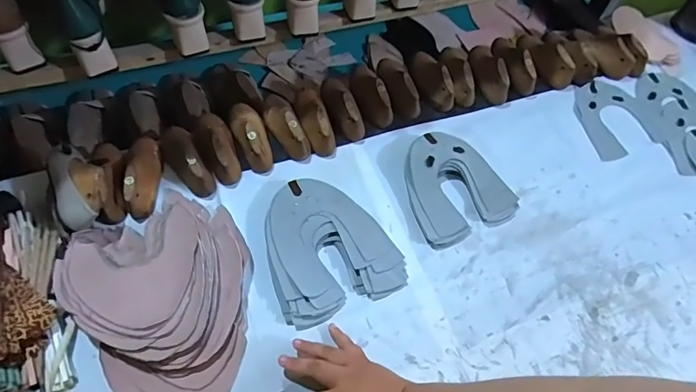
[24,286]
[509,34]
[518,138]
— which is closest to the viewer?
[24,286]

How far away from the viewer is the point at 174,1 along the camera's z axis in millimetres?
643

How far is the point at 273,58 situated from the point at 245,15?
1.123 feet

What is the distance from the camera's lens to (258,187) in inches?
27.98

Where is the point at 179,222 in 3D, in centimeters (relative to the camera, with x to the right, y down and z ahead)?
(-23.4, 3.7, 64.2)

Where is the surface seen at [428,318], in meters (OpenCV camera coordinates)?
(0.111, 0.167, 0.636)

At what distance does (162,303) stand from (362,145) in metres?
0.391

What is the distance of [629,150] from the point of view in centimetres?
80.9

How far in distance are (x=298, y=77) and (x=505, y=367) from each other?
707mm

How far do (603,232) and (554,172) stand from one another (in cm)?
12.0

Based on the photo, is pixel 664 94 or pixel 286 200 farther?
pixel 664 94

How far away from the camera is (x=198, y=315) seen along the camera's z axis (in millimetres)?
574

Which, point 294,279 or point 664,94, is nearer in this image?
point 294,279

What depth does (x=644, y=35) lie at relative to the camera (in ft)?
2.925

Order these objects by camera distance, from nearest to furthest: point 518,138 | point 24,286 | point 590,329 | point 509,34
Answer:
point 24,286 → point 590,329 → point 518,138 → point 509,34

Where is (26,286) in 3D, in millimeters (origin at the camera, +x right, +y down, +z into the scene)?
(-399, 112, 574)

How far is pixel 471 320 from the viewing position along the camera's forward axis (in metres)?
0.641

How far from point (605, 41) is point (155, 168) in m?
0.839

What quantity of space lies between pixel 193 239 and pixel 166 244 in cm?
3.5

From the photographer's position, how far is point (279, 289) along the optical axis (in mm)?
623

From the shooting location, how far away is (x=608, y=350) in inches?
24.71

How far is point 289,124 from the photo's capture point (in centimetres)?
71.8
